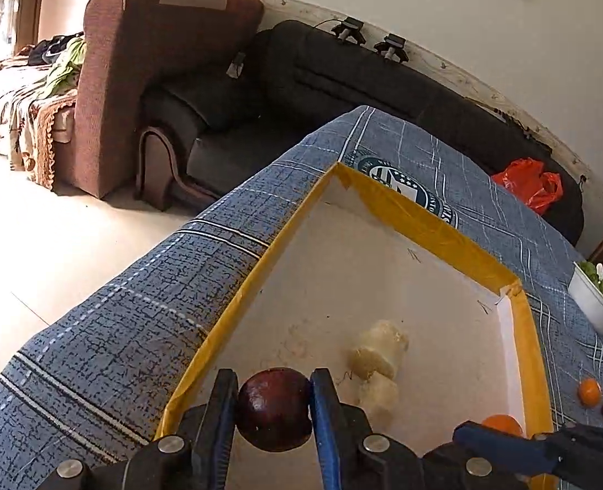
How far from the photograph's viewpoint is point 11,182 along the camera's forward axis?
1171mm

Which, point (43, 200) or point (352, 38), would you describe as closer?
point (43, 200)

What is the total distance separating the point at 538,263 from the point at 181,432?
531mm

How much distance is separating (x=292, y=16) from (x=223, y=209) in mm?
1743

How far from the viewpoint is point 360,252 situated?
0.281 metres

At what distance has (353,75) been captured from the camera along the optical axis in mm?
1392

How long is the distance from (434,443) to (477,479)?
137mm

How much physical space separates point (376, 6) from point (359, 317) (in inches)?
69.35

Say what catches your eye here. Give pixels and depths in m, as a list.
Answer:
- dark plum (273, 409): 0.099 m
- red bag (530, 184): 1.026 m
- yellow-rimmed white tray (433, 235): 0.317 m

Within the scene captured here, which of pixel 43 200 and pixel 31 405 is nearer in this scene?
pixel 31 405

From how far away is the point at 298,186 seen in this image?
0.325m

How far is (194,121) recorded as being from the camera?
111.8cm

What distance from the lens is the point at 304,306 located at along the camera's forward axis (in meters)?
0.213

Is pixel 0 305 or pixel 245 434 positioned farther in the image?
pixel 0 305

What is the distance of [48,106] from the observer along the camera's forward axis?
3.368ft

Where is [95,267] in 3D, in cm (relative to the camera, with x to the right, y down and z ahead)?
(-72.5, 5.9, 104.3)

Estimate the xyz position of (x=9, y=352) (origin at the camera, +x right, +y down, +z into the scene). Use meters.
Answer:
(-0.862, 0.286, 0.691)

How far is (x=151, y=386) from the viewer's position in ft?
0.443
